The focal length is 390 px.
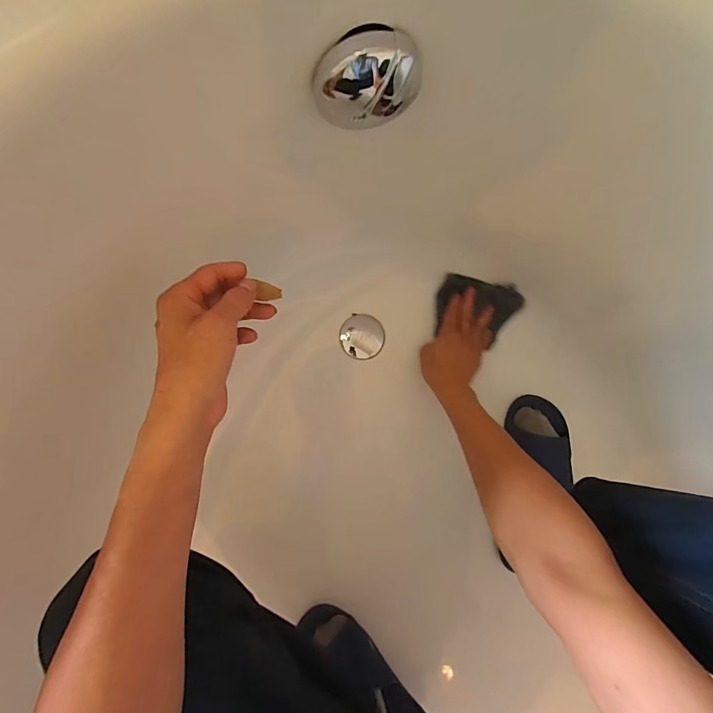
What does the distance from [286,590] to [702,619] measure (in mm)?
517

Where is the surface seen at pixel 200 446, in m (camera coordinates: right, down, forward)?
(-0.116, 0.067, 0.292)

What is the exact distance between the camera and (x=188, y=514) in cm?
28.8

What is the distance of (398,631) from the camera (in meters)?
0.630

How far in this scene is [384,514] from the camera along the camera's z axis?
2.245 feet

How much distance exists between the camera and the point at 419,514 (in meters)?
0.682

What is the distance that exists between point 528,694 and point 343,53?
799 mm

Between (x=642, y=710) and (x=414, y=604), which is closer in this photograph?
(x=642, y=710)

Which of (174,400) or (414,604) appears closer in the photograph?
(174,400)

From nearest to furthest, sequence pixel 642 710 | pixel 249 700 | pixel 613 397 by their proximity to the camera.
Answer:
pixel 642 710, pixel 249 700, pixel 613 397

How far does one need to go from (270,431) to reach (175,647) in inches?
14.76

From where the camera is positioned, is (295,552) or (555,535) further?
(295,552)

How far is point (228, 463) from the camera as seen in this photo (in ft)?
1.992

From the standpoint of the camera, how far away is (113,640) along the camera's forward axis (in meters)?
0.241

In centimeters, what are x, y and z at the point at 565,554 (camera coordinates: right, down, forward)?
(17.7, 16.7, 33.1)

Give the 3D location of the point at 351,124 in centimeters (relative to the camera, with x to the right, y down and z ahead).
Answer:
(-0.4, -19.5, 33.1)

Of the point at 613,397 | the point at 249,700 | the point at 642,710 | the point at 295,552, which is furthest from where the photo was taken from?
the point at 295,552

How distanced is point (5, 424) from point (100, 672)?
24.0 centimetres

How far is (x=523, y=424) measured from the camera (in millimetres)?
596

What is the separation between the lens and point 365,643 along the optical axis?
0.573m

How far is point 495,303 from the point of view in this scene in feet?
1.978

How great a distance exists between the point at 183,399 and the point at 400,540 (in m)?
0.533

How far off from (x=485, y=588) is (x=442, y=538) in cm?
9.5
